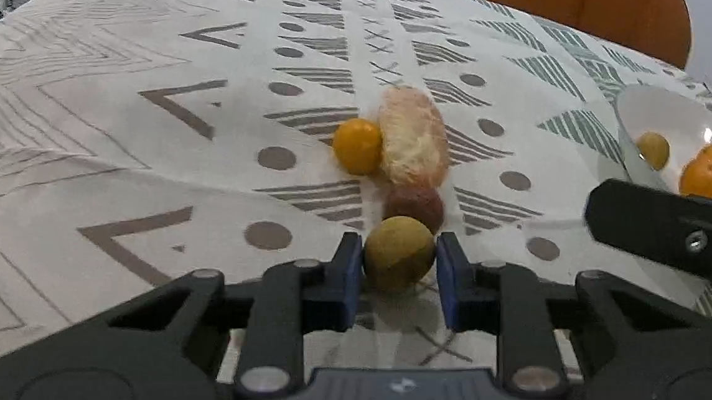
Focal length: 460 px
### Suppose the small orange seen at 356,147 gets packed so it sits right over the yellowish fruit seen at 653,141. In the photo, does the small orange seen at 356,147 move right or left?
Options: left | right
right

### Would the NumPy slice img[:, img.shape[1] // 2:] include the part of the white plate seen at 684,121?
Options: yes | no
yes

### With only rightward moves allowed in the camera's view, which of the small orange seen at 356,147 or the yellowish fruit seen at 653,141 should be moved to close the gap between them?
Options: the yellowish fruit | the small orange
the small orange

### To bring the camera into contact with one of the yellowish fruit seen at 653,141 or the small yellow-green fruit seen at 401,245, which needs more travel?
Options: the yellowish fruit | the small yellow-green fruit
the yellowish fruit

